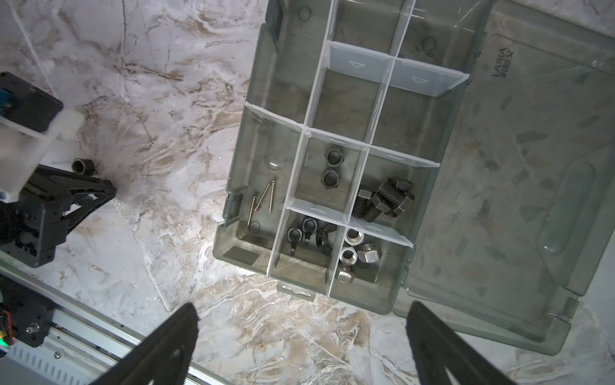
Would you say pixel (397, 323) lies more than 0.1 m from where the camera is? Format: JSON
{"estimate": true}
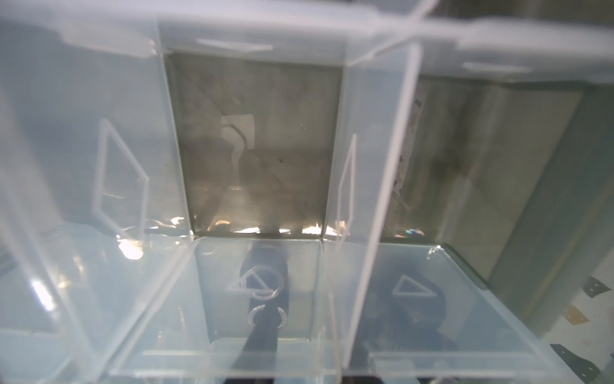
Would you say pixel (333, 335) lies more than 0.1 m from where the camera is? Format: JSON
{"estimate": false}
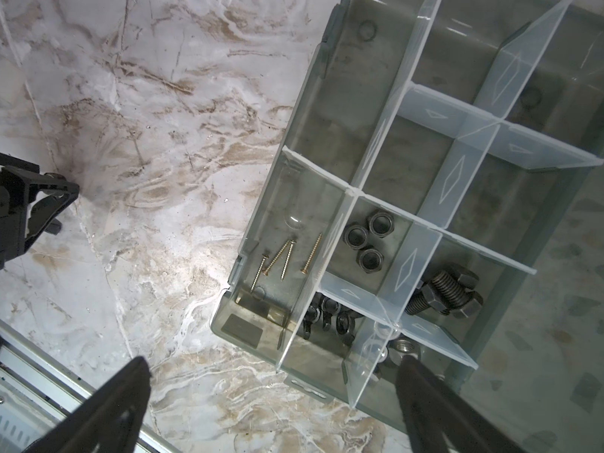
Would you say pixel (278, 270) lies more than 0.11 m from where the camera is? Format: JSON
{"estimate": true}
